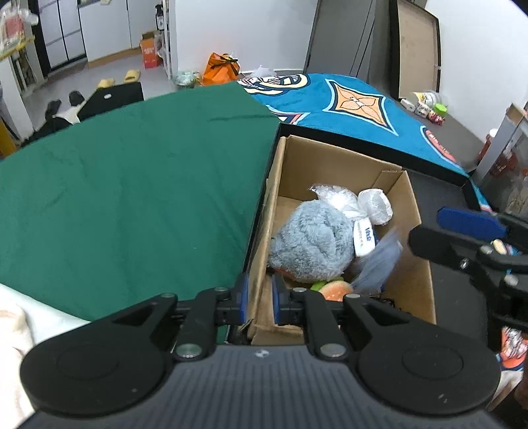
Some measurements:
Is the grey plush at <312, 247>'s width under 160 mm?
yes
Work out how far the green cloth at <136, 203> is from the camera's viewpoint. Use millimeters. Leave out the unit.
331
Roughly how far is the green cloth at <136, 203> from the grey plush at <312, 247> in the actual scene in millimeters? Leave out the unit.
261
